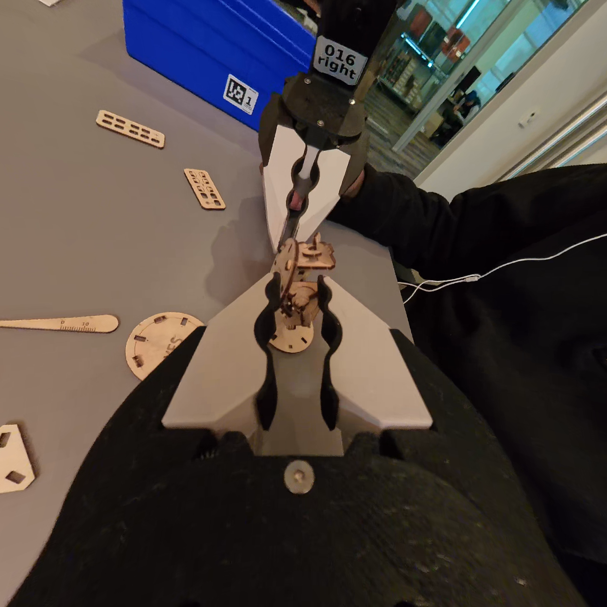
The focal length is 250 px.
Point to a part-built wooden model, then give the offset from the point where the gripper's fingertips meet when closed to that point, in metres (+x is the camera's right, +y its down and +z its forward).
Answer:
[311, 256], offset (0.005, -0.016, 0.012)

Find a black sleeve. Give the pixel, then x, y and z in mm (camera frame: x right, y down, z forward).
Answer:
(459, 229), at (234, -111, 381)

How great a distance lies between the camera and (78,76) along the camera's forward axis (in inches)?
9.90

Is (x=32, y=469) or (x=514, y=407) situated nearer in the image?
(x=32, y=469)

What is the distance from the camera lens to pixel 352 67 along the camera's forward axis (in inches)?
7.87

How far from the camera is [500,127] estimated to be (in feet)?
7.875

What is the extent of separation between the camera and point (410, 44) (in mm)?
4385

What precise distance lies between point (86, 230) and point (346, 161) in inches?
7.95

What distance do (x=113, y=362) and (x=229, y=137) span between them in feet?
1.035

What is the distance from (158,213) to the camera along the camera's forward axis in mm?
220

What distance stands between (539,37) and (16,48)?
5827 millimetres

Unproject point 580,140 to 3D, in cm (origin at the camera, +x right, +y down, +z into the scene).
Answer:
(227.9, -134.4, 209.7)

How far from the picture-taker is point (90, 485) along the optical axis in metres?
0.052

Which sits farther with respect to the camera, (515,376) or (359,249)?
(359,249)

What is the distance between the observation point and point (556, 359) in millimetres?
240

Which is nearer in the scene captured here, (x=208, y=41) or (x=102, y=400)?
(x=102, y=400)

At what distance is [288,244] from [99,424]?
14.8 centimetres

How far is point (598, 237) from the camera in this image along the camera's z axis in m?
0.253

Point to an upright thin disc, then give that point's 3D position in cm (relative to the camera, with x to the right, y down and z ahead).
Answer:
(286,263), at (-1.1, -2.6, 16.6)

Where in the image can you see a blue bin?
(211, 49)

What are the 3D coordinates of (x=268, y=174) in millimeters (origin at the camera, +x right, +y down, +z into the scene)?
(-25, -95, 187)
